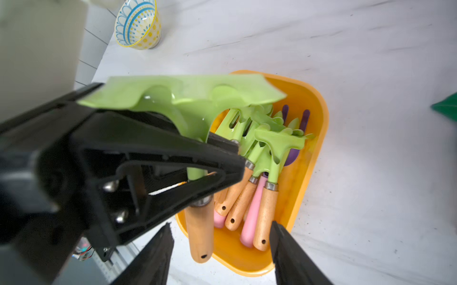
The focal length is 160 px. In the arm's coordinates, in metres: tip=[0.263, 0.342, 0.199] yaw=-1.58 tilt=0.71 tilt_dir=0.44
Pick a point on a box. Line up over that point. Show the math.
Box: pixel (319, 138)
Going straight down, the gripper lands at: (263, 194)
Error right in the picture ≈ 0.076 m
Error up in the picture ≈ 0.072 m
Picture right, in the arm's axes = (cos(yaw), sin(yaw)) = (cos(-1.58), sin(-1.58)) = (-0.009, -1.000)
Picture up, in the arm's axes = (-sin(yaw), cos(yaw)) = (1.000, -0.009)
Move = error right × picture right + error up × picture up = 0.076 × (-0.009, -1.000) + 0.072 × (1.000, -0.009) = (0.071, -0.077) m
Target = tip + move = (0.263, 0.342) + (0.071, -0.077) = (0.334, 0.265) m
Length of the move = √(0.071² + (-0.077)²) = 0.105 m
Lined up to begin with (within 0.02 m)? 0.105 ≥ 0.02, so no
